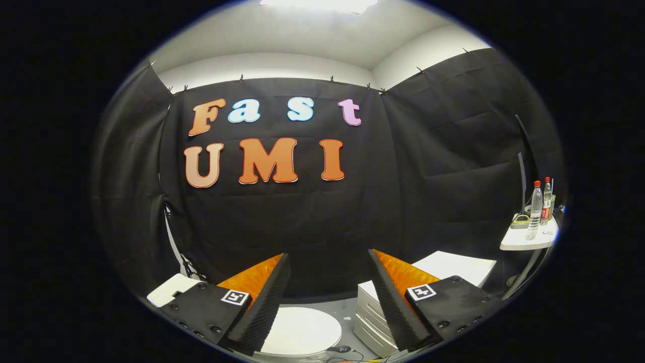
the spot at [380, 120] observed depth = 51 inches.
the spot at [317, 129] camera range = 45 inches.
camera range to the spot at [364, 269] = 47 inches.
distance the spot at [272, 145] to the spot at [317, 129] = 14 inches.
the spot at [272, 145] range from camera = 41 inches.
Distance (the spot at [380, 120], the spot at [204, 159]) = 58 inches.
